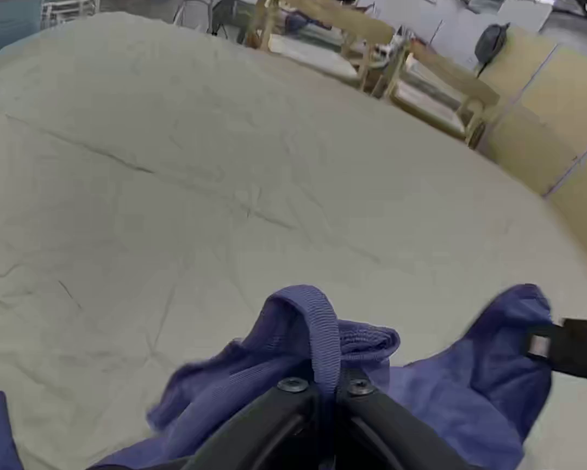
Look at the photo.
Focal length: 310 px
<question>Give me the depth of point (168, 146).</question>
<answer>It's about 42.2 cm away.</answer>
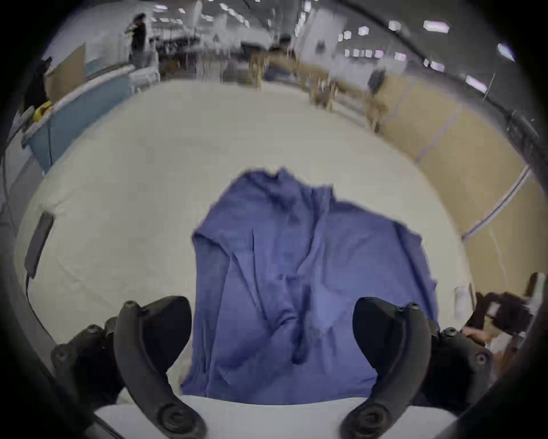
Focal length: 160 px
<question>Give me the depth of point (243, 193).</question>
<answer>It's about 27.7 cm away.</answer>
